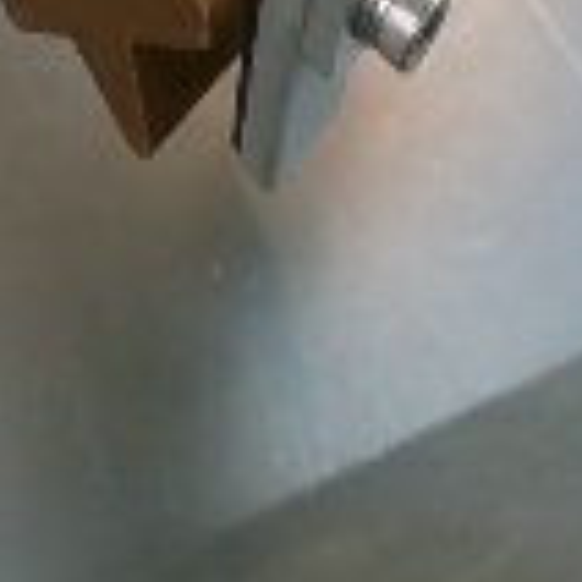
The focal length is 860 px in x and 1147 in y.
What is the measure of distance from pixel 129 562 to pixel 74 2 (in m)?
0.08

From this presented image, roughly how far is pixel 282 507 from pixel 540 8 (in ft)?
0.42

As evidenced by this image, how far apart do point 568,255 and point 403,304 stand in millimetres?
40

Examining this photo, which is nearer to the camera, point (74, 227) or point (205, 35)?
point (205, 35)

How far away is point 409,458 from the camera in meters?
0.17

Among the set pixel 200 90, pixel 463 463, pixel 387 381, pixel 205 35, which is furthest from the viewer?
pixel 387 381

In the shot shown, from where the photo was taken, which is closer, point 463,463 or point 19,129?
point 463,463

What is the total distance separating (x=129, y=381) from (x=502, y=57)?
11.7cm

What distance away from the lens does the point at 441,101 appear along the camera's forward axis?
0.22 metres

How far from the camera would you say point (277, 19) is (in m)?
0.12

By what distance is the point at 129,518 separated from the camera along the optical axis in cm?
16.9

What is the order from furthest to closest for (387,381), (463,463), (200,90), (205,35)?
1. (387,381)
2. (463,463)
3. (200,90)
4. (205,35)

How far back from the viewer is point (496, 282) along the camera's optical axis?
0.20 metres

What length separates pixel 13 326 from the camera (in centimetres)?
17.9

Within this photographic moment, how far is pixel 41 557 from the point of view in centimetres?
16.3

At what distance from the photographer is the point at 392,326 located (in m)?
0.20

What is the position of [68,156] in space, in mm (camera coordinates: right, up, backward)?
(-52, 24, -197)

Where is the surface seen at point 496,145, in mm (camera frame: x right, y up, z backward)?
(48, 27, -219)

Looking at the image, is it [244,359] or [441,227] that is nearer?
[244,359]

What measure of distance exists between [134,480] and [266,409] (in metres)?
0.03

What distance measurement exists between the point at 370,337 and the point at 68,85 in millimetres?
85

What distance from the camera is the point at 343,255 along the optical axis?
20.0cm

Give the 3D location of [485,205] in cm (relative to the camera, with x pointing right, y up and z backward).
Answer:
(4.4, 1.5, -21.2)
